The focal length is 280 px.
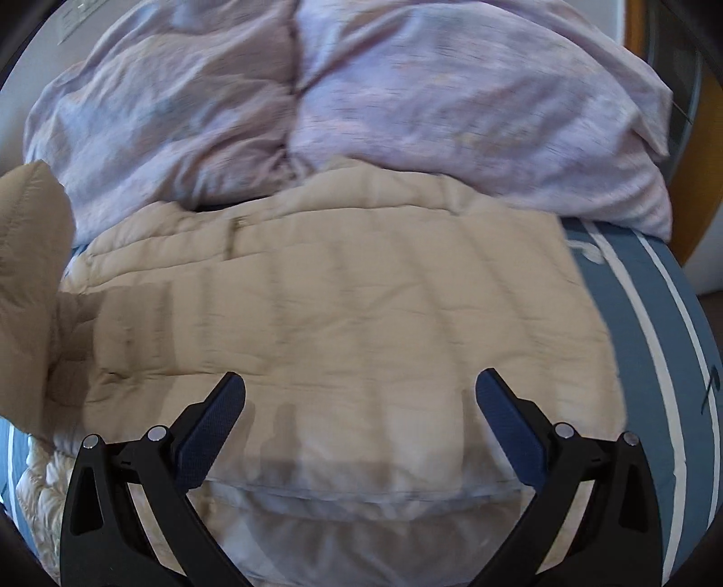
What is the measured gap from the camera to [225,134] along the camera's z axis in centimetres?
23.6

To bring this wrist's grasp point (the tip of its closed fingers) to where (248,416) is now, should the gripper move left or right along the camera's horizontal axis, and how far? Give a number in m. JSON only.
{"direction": "left", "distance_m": 0.060}

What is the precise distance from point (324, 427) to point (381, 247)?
13.1cm

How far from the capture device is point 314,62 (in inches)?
8.21

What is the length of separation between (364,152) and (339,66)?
0.334 feet

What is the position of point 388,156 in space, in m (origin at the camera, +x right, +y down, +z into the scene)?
(0.027, -0.132, 0.244)

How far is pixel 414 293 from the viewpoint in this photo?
0.18m

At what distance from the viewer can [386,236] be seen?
209 millimetres

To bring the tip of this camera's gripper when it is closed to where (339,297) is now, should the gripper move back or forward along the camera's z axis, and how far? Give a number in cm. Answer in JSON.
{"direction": "forward", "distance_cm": 4.9}

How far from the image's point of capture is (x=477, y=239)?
0.674 feet

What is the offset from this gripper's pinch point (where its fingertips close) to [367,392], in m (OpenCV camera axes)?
(0.003, 0.014, 0.007)

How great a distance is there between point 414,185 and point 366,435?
0.671 feet

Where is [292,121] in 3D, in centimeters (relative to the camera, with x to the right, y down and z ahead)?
(-7.6, -19.4, 26.2)

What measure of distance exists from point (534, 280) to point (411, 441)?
0.477 ft

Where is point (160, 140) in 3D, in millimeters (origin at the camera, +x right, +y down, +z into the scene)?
(-238, -183, 229)

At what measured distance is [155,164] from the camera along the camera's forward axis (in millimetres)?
235

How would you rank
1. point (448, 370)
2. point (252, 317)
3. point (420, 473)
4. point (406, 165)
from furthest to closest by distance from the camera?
point (406, 165) > point (252, 317) > point (448, 370) > point (420, 473)

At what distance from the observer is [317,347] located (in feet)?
0.51

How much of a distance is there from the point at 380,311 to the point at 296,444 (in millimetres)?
92

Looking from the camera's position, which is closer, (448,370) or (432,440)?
(432,440)

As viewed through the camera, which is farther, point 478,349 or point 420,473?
point 478,349

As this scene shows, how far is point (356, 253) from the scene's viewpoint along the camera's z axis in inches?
7.85

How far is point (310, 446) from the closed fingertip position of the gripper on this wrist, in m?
0.05

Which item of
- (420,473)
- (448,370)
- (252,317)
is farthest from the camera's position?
(252,317)

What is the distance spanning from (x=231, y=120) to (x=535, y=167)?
0.33 meters

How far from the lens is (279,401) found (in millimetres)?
134

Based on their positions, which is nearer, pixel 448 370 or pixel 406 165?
pixel 448 370
